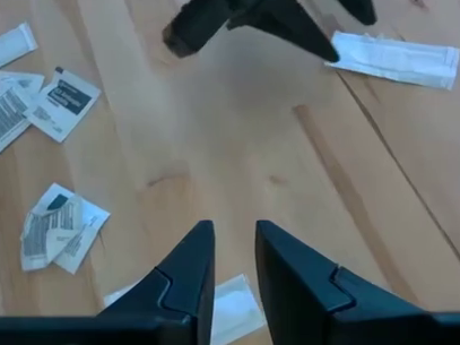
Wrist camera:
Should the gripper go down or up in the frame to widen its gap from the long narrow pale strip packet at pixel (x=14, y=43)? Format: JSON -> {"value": "down"}
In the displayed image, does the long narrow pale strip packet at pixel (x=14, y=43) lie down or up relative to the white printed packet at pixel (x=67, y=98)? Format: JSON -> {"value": "up"}
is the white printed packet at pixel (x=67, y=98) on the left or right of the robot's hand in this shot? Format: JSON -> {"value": "left"}
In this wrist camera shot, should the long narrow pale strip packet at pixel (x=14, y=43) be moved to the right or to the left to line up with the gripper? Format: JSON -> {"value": "right"}
